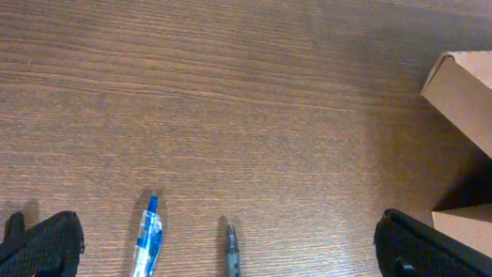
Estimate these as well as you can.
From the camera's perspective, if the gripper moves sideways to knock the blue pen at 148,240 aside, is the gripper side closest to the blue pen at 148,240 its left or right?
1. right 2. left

2. left

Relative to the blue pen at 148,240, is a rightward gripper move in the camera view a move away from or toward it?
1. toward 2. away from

2. away from

